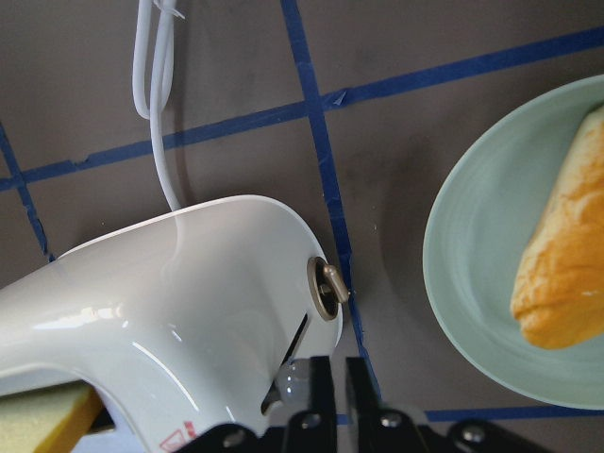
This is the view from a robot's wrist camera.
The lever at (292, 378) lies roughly 0.9 in from the fingertips.
